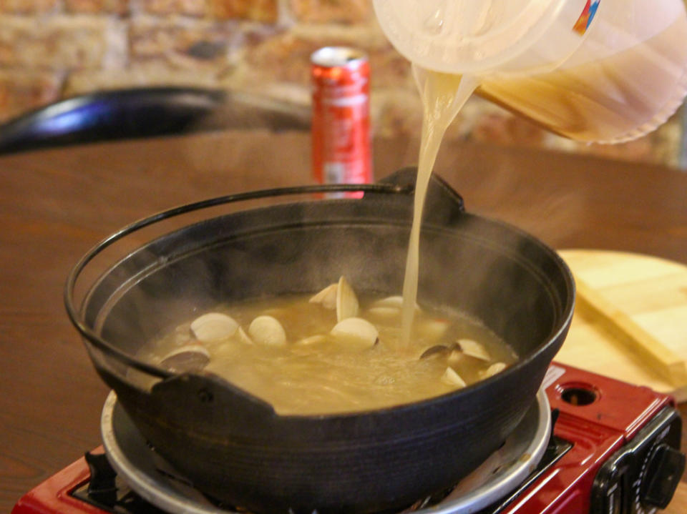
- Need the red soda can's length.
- 12.6 cm
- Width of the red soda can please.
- 4.7 cm
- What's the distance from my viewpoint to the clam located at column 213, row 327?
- 81.1 cm
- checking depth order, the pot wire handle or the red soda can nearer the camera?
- The pot wire handle
